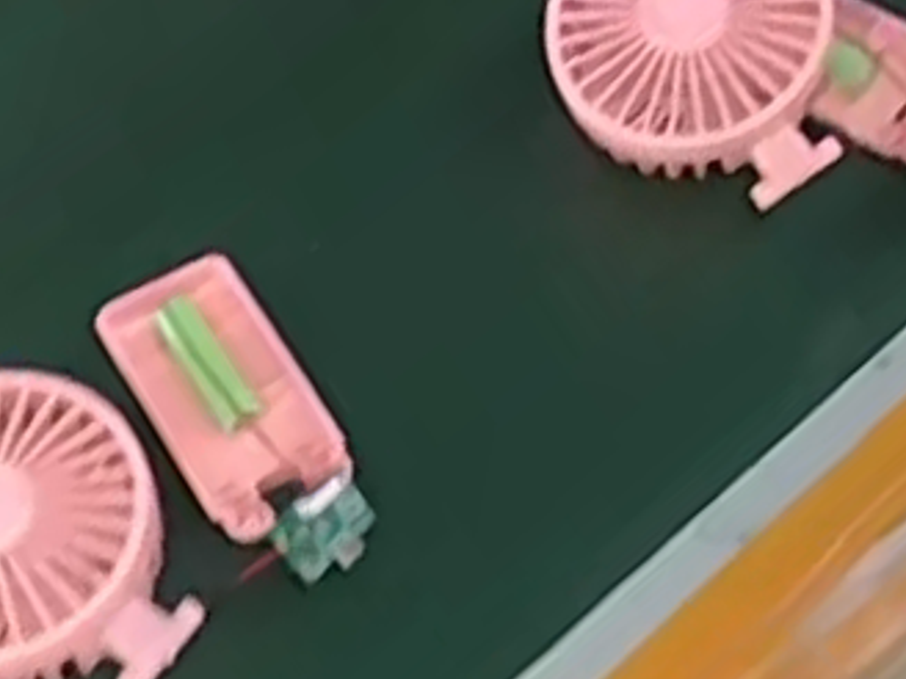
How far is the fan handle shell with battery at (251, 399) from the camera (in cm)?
49.3
